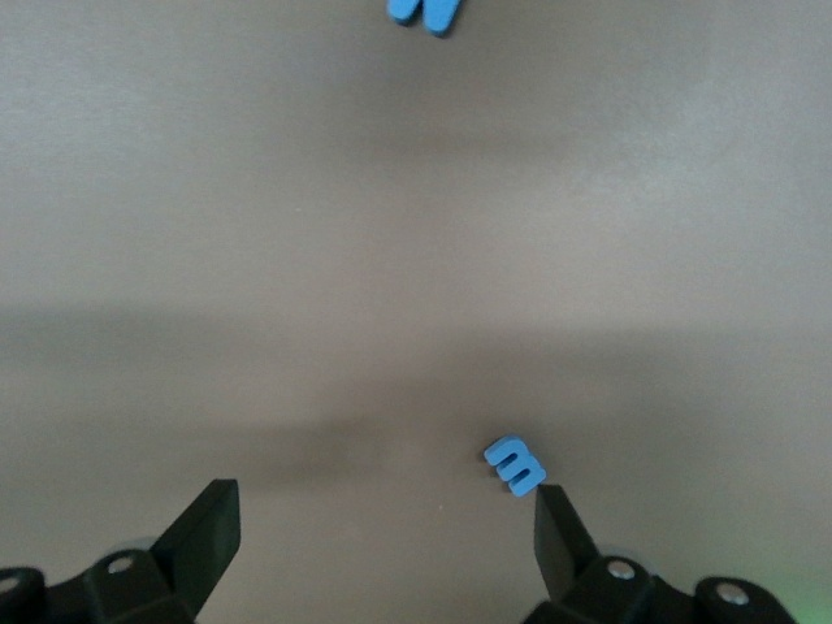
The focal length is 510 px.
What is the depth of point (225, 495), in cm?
13.9
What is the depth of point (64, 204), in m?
0.254
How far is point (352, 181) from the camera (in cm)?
26.9
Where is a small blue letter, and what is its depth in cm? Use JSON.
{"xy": [521, 471], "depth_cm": 30.8}
